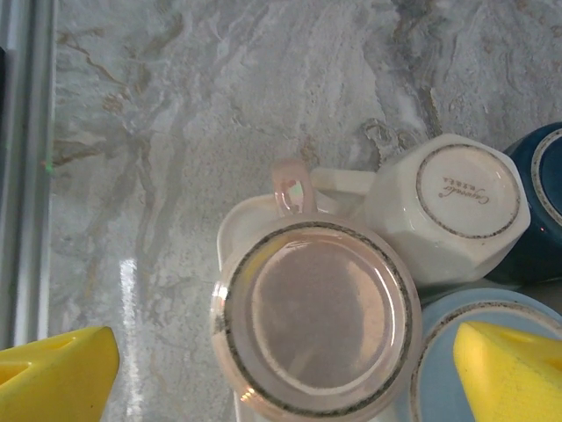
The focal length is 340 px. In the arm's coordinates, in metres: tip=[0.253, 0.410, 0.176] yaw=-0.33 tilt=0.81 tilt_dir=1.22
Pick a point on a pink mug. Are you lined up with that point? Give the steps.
Pink mug: at (314, 321)
Where the gripper would land if it went straight down: (283, 342)
Offset right in the image ≈ 0.012 m
Offset up in the image ≈ 0.007 m
Image right, in the arm's axes = (cos(yaw), sin(yaw)) = (cos(-0.33), sin(-0.33)) = (0.946, -0.324)
Image up, in the arm's axes = (-sin(yaw), cos(yaw)) = (0.324, 0.946)
Move = offset right × image right + offset up × image up = 0.012 × (0.946, -0.324) + 0.007 × (0.324, 0.946) = (0.014, 0.003) m
New position = tip + move = (0.253, 0.410) + (0.014, 0.003) = (0.267, 0.413) m
Length of the move = √(0.014² + 0.003²) = 0.014 m
Lined up (within 0.02 m)? 0.014 < 0.02, so yes
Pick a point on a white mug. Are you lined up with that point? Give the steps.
White mug: at (448, 207)
Where the gripper would land if it went straight down: (283, 342)
Offset right in the image ≈ 0.075 m
Offset up in the image ≈ 0.054 m
Image right, in the arm's axes = (cos(yaw), sin(yaw)) = (cos(-0.33), sin(-0.33)) = (0.946, -0.324)
Image up, in the arm's axes = (-sin(yaw), cos(yaw)) = (0.324, 0.946)
Move = offset right × image right + offset up × image up = 0.075 × (0.946, -0.324) + 0.054 × (0.324, 0.946) = (0.088, 0.027) m
New position = tip + move = (0.253, 0.410) + (0.088, 0.027) = (0.341, 0.437) m
Length of the move = √(0.088² + 0.027²) = 0.092 m
Lined up (within 0.02 m)? 0.092 ≥ 0.02, so no
